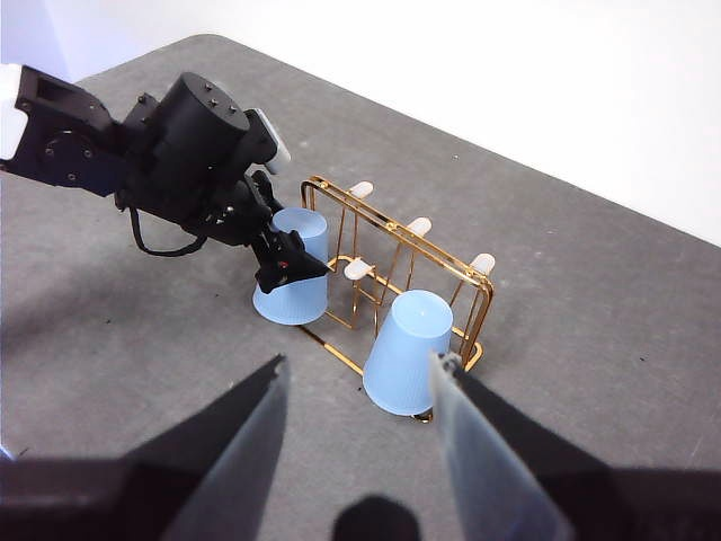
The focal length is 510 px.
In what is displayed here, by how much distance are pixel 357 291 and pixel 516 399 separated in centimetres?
22.6

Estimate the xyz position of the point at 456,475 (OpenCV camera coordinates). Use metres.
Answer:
(0.019, 0.045, 0.112)

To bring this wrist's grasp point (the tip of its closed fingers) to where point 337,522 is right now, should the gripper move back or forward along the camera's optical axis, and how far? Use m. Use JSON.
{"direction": "forward", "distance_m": 0.268}

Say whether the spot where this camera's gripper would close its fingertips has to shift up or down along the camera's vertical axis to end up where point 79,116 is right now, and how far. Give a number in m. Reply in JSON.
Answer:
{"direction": "up", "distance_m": 0.136}

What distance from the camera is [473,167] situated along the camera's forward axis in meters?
0.84

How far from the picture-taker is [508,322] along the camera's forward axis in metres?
0.63

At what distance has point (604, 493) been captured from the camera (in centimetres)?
6.0

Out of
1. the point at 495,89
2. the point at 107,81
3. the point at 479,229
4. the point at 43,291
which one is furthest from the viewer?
the point at 107,81

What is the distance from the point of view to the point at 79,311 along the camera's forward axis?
23.09 inches

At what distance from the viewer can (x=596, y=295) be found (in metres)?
0.67

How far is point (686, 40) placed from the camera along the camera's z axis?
2.098 feet

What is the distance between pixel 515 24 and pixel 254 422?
2.587ft

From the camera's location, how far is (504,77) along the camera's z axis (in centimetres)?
79.9

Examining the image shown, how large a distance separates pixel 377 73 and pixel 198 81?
59.1cm

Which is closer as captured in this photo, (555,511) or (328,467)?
(555,511)

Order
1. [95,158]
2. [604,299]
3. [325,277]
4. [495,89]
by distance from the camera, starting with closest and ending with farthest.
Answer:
1. [95,158]
2. [325,277]
3. [604,299]
4. [495,89]

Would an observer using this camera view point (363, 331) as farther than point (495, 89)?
No

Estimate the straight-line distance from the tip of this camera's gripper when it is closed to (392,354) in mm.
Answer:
327

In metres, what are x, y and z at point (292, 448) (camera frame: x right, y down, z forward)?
(-0.076, 0.177, 0.504)

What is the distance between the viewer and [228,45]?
3.423 ft

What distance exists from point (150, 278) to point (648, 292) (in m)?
0.65

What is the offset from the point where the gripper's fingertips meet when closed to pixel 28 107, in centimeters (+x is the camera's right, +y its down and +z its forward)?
(-23.1, -13.5, 21.1)

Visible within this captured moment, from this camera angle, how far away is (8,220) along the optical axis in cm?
66.9

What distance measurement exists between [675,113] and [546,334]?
36.2cm

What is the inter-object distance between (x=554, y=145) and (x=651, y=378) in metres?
0.40

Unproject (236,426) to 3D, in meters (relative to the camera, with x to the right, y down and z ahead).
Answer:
(-0.023, 0.028, 0.089)

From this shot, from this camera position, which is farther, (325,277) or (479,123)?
(479,123)
